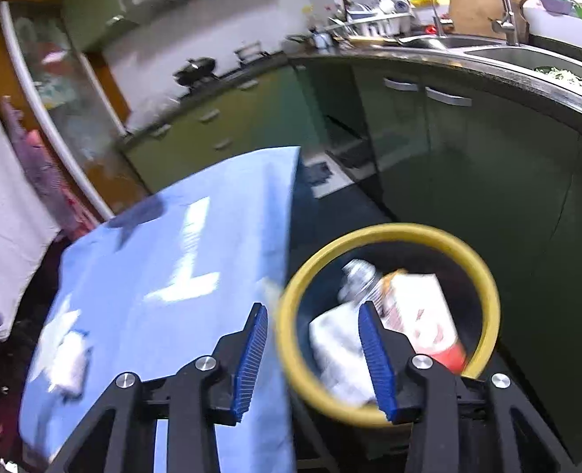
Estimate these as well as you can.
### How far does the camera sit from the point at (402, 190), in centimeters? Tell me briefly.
The point at (402, 190) sits 93.5 cm from the camera.

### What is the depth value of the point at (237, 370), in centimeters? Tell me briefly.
The distance between the lens and the point at (237, 370) is 7.6 cm.

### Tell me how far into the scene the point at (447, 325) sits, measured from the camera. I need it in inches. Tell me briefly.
From where the picture was taken, the point at (447, 325) is about 8.2 in away.

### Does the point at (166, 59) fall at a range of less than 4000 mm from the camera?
yes

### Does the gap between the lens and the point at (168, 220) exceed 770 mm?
no

